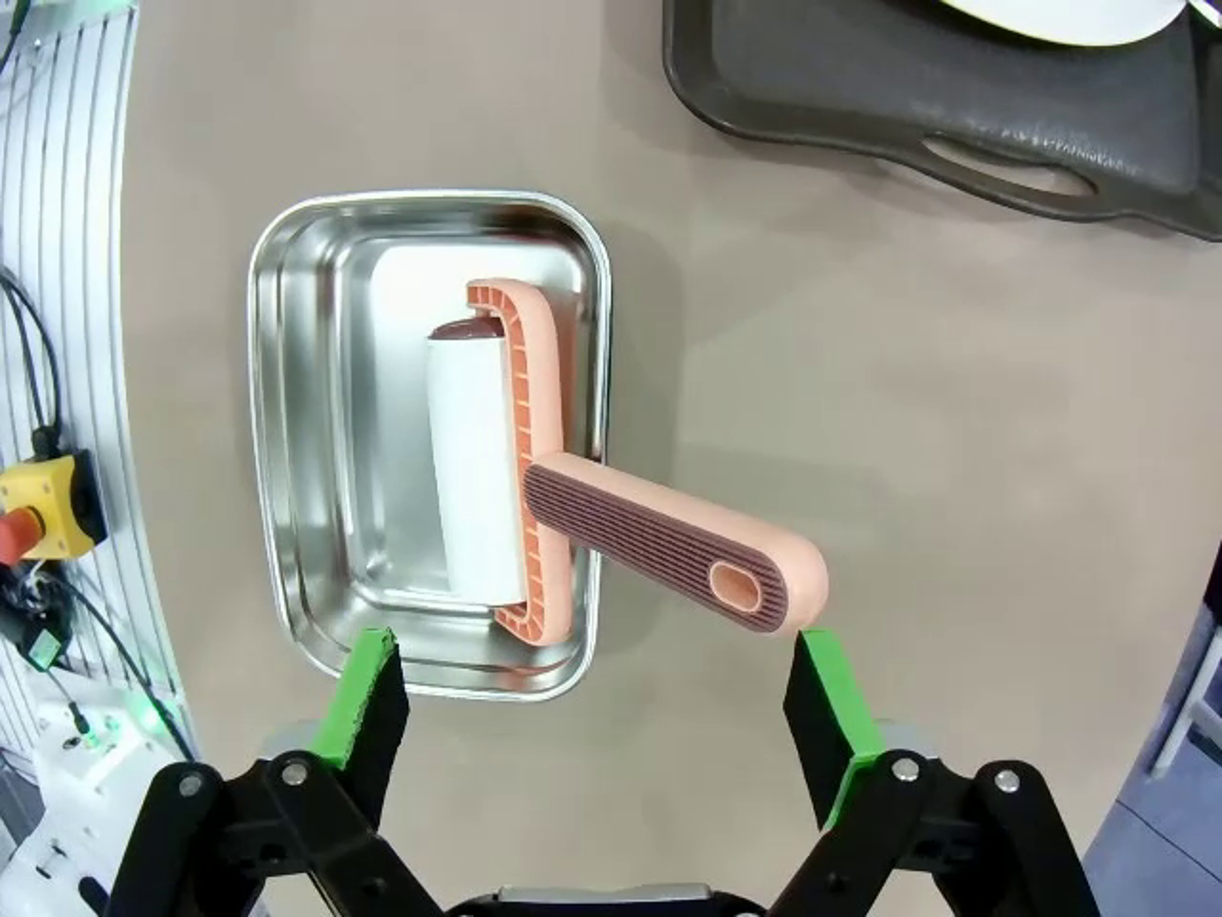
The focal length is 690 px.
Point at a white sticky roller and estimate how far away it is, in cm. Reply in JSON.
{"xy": [468, 362], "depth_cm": 23.1}
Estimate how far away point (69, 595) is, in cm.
49.1
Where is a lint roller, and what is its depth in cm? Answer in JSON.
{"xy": [753, 572], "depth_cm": 15.7}
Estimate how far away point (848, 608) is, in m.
0.302
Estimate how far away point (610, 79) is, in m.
0.242
